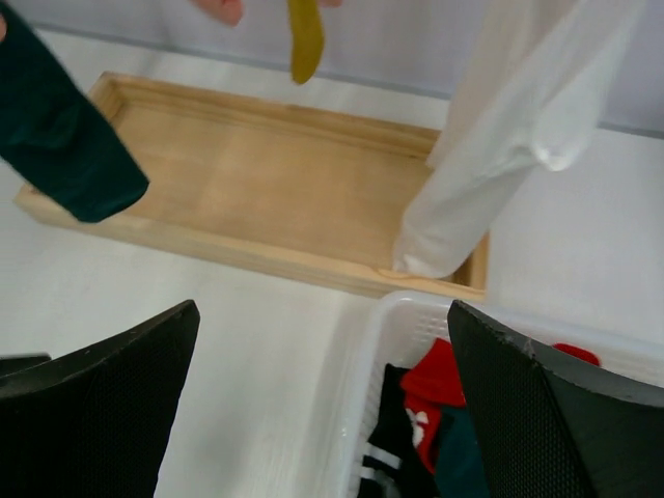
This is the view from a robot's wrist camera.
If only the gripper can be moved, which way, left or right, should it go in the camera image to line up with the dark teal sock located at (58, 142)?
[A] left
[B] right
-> [A]
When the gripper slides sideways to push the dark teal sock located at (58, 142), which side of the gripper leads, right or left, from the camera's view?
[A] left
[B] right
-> [A]
